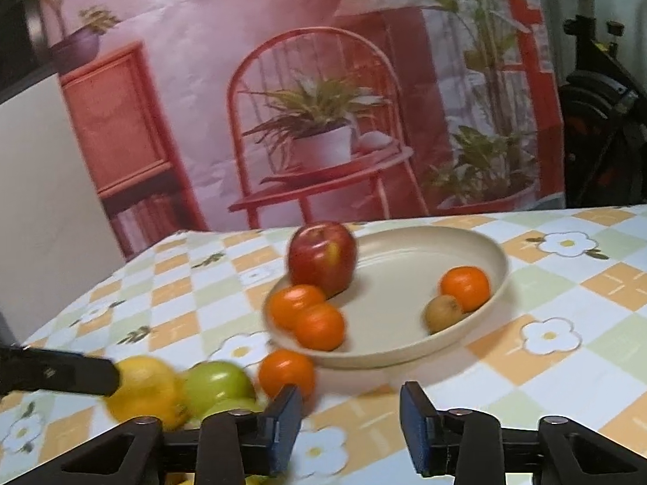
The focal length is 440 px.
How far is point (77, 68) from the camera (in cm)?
71.8
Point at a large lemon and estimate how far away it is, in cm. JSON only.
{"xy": [148, 383], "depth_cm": 25.1}
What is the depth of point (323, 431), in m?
0.245
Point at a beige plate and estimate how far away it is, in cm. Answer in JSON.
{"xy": [401, 263], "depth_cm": 39.7}
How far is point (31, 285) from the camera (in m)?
1.125
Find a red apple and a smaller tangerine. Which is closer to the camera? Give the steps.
Red apple: at (323, 250), depth ≈ 35.0 cm
Smaller tangerine: at (466, 284), depth ≈ 29.4 cm
Compare the depths: 29.4 < 35.0
Closer to the camera: smaller tangerine
